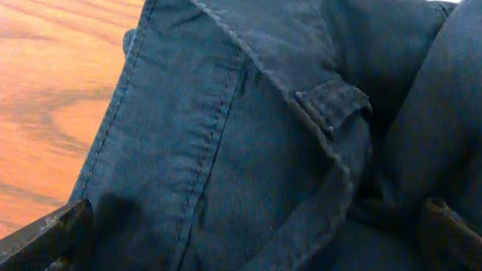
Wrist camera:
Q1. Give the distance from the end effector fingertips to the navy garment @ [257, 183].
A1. 0.015 m

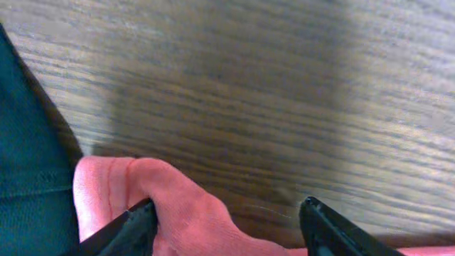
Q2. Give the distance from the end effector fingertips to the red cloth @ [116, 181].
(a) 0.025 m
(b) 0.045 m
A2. (b)

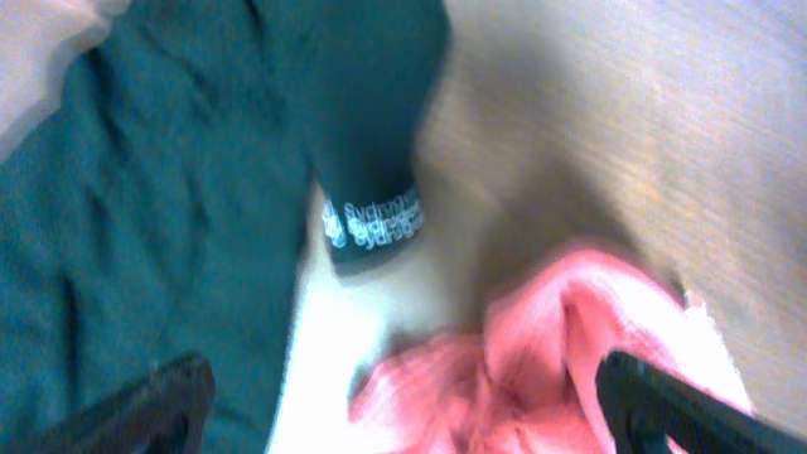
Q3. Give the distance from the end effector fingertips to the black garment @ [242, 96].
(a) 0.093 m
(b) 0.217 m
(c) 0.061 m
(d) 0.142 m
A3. (b)

